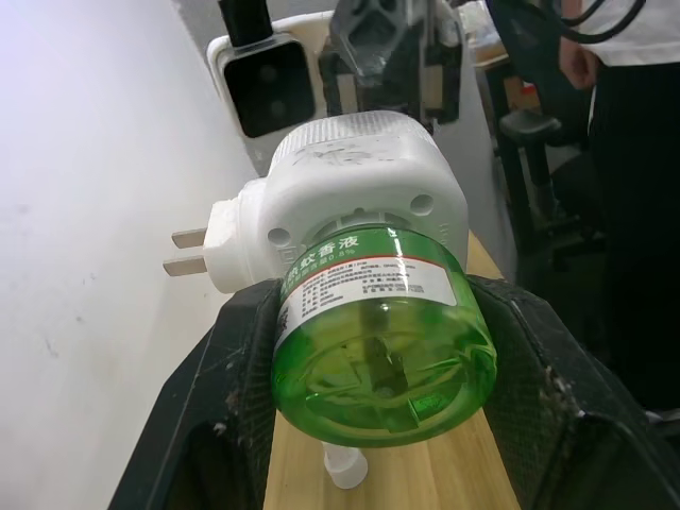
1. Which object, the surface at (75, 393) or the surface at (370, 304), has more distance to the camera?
the surface at (75, 393)
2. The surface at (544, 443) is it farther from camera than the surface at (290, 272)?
no
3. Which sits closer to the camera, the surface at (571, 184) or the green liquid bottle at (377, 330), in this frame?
the green liquid bottle at (377, 330)
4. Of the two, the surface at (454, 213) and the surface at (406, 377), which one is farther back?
the surface at (454, 213)
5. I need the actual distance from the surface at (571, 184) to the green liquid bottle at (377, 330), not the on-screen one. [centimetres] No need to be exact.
95 centimetres
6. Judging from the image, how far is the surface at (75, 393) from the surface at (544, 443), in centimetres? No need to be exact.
29 centimetres
